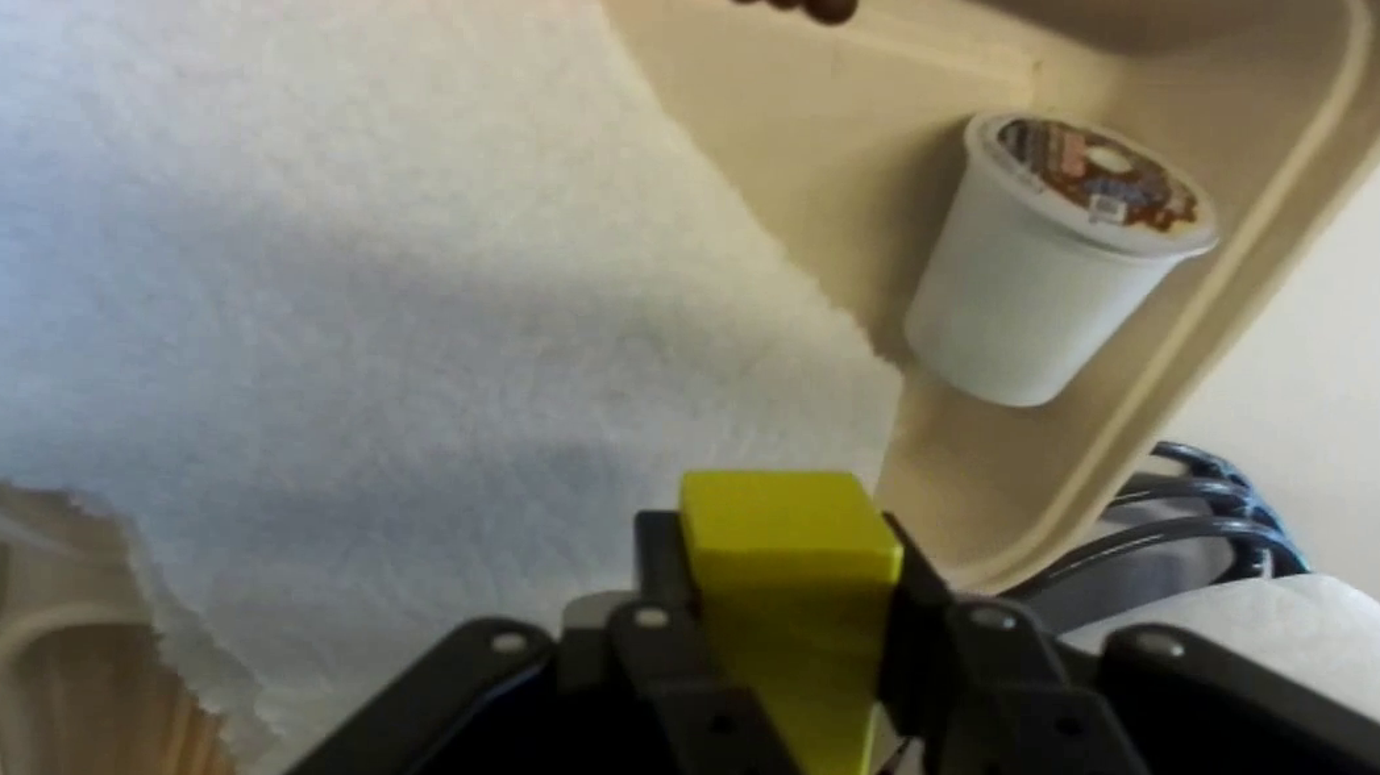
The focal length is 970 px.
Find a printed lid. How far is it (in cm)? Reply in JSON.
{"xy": [1098, 176], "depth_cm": 18.0}
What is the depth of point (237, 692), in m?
0.203
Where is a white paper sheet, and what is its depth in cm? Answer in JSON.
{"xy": [394, 290], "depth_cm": 17.6}
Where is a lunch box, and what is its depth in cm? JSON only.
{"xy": [959, 494], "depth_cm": 24.1}
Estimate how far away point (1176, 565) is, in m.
0.268
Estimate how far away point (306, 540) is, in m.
0.190
